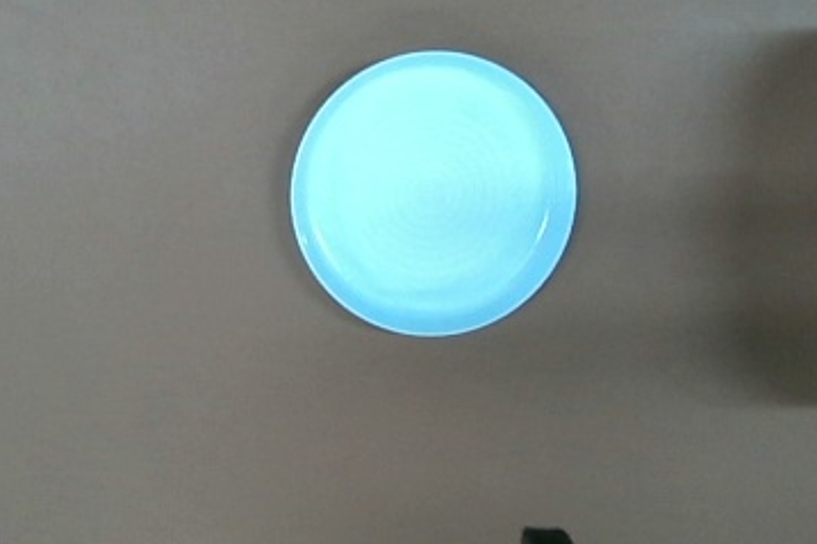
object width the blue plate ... 185 mm
